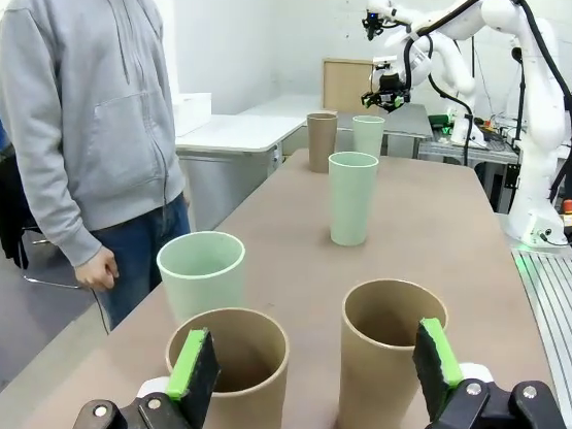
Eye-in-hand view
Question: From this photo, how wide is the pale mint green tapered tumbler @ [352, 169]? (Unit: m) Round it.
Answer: Looks like 0.07 meters.

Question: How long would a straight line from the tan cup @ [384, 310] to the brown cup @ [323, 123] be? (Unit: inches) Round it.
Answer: My estimate is 29 inches.

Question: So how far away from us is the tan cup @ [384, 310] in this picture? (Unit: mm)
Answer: 325 millimeters from the camera.

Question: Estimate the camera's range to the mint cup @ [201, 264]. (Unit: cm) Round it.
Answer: 41 centimeters.

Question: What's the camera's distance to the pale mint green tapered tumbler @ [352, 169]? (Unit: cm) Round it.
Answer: It's about 60 centimeters away.

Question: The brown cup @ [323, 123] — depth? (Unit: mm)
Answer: About 975 millimeters.

